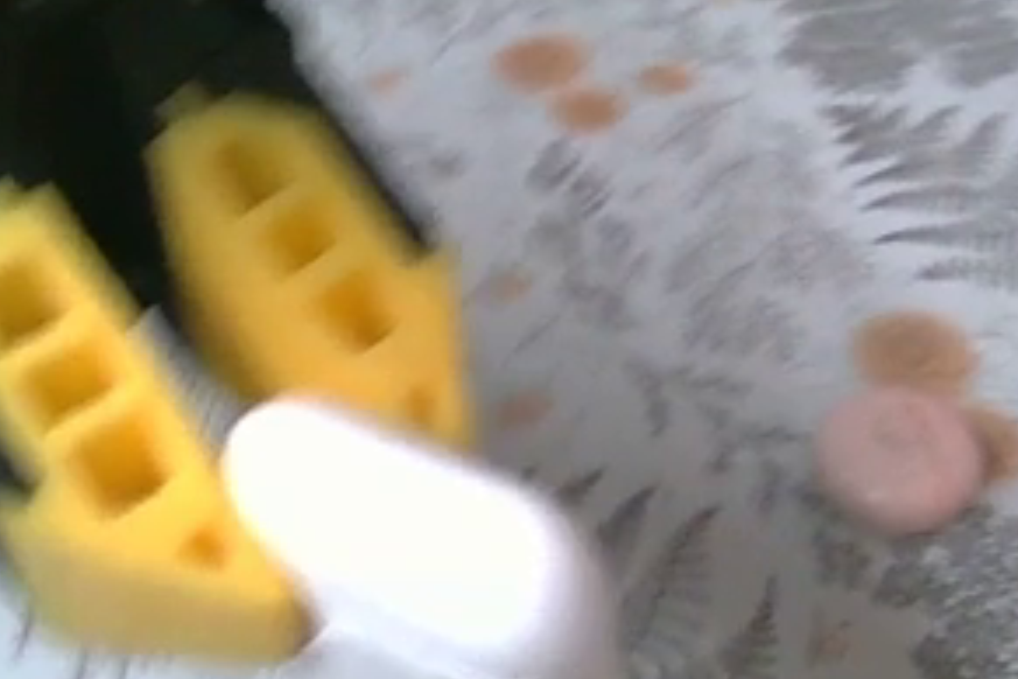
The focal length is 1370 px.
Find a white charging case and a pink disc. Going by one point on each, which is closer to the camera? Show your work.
White charging case: at (460, 596), depth ~ 14.7 cm
Pink disc: at (893, 449), depth ~ 39.9 cm
Comparison: 14.7 < 39.9
Closer: white charging case
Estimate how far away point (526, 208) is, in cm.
51.8
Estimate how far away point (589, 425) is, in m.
0.44
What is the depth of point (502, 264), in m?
0.50
